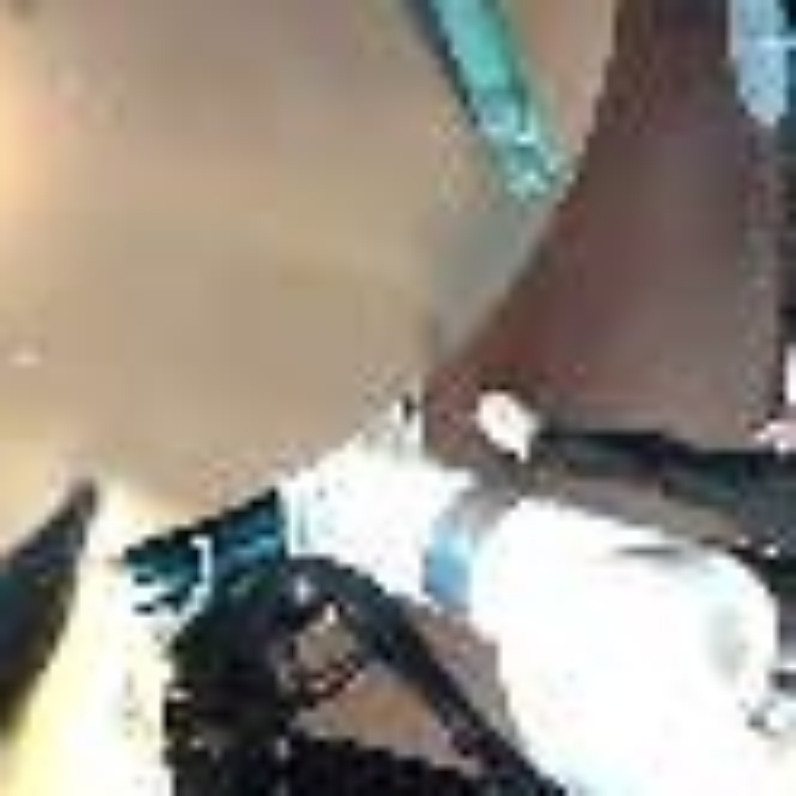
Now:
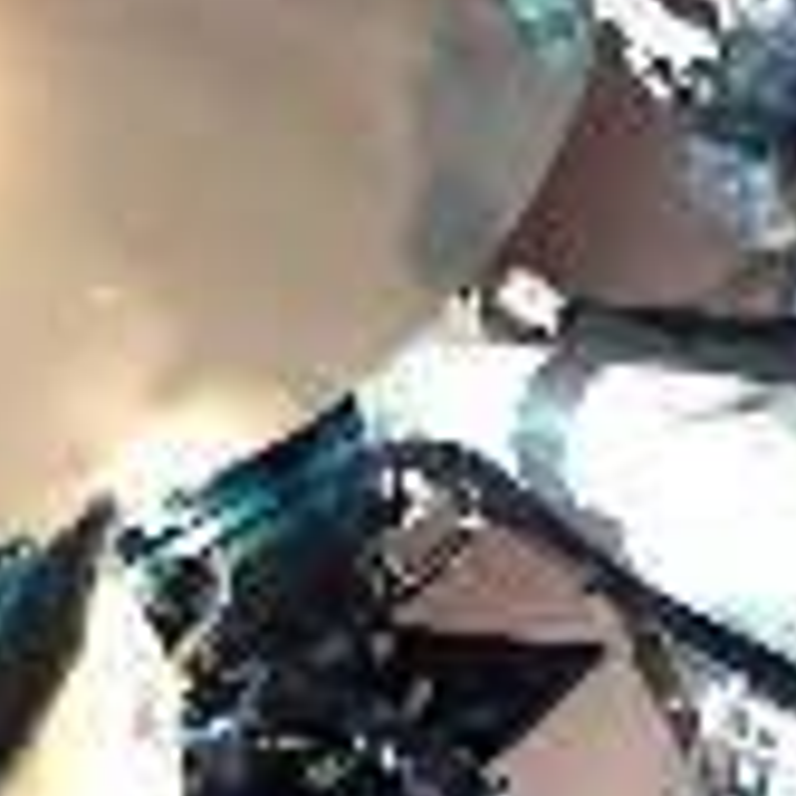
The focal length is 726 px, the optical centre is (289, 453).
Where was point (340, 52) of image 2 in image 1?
[306, 160]
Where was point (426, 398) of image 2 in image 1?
[348, 506]
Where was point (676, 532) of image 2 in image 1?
[557, 673]
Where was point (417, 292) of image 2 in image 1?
[362, 396]
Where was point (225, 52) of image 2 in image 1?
[191, 145]
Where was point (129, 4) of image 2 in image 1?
[105, 85]
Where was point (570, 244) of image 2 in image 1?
[545, 374]
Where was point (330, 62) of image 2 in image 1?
[295, 168]
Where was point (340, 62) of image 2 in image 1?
[305, 169]
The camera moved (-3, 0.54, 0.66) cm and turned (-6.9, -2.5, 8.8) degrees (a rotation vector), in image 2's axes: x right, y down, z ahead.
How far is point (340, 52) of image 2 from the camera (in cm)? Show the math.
Match in image 1: (306, 160)
Lens distortion: too large to triangulate
Estimated depth: about 35.8 cm
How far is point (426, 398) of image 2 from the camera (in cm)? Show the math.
Match in image 1: (348, 506)
Lens distortion: small
Corrected for the turn = (348, 506) rotated by (6.9, 2.5, -8.8) degrees = (381, 407)
Shift in x = 381 - 426 = -45 px
Pixels from centre = 381 - 289 = 92 px
Depth = (focal length * move right - pixels from centre * move ahead) / shift = (726 * (-3) - 92 * 0.66) / (-45) = (-2178 - 60.72) / (-45) = -2238.72 / (-45) = 49.7 cm
